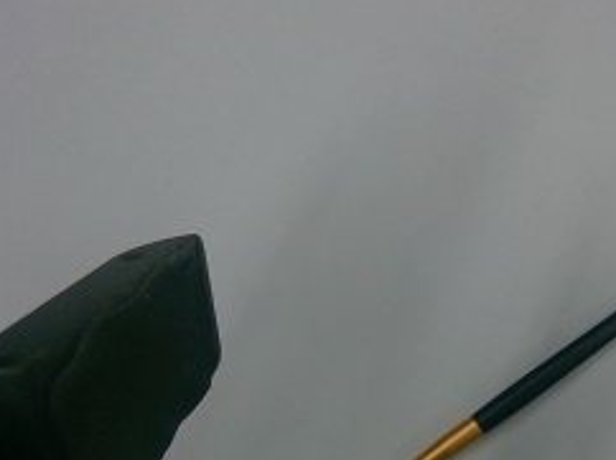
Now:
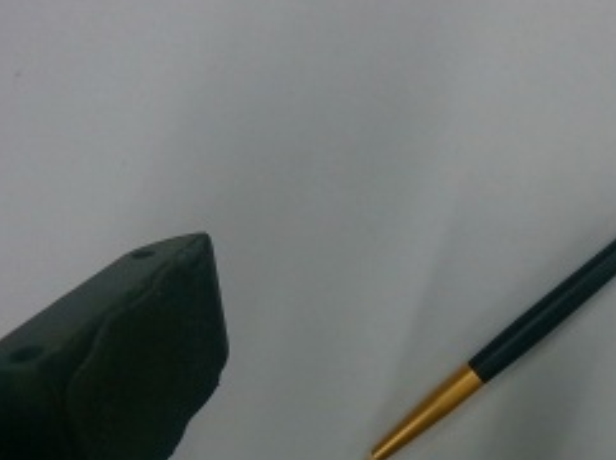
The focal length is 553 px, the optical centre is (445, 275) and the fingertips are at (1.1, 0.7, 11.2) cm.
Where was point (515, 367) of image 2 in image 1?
[513, 420]
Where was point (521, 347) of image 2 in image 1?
[518, 402]
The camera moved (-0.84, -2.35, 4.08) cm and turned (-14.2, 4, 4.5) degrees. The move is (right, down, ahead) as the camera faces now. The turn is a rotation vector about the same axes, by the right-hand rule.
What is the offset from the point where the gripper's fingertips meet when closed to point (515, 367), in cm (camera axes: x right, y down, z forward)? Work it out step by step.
Match in image 1: (513, 420)
Lens distortion: small
Corrected for the turn = (513, 420) rotated by (14.2, -4, -4.5) degrees = (478, 275)
Disparity in y = 275 - 367 = -92 px
Pixels from centre = 275 - 275 = 0 px
Depth = (focal length * move down - pixels from centre * move ahead) / disparity = (553 * (-2.35) - 0 * 4.08) / (-92) = (-1299.55 - 0) / (-92) = -1299.55 / (-92) = 14.1 cm
Right of the camera = (x - centre x) * depth / focal length = (515 - 445) * 14.1 / 553 = 1.8 cm
Down from the camera = (y - centre y) * depth / focal length = (367 - 275) * 14.1 / 553 = 2.3 cm
Offset = (right, down, depth) - fingertips = (1.8, 2.3, 14.1) - (1.1, 0.7, 11.2) = (0.7, 1.6, 2.9) cm
Would closing now pinch that exact spot? no
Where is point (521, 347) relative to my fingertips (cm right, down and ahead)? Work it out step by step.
Match in image 1: (518, 402)
Lens distortion: small
Corrected for the turn = (518, 402) rotated by (14.2, -4, -4.5) degrees = (482, 258)
Disparity in y = 258 - 347 = -89 px
Pixels from centre = 258 - 275 = -17 px
Depth = (focal length * move down - pixels from centre * move ahead) / disparity = (553 * (-2.35) - (-17) * 4.08) / (-89) = (-1299.55 - (-69.36)) / (-89) = -1230.19 / (-89) = 13.8 cm
Right of the camera = (x - centre x) * depth / focal length = (521 - 445) * 13.8 / 553 = 1.9 cm
Down from the camera = (y - centre y) * depth / focal length = (347 - 275) * 13.8 / 553 = 1.8 cm
Offset = (right, down, depth) - fingertips = (1.9, 1.8, 13.8) - (1.1, 0.7, 11.2) = (0.8, 1.1, 2.6) cm
Would closing now pinch that exact spot? no
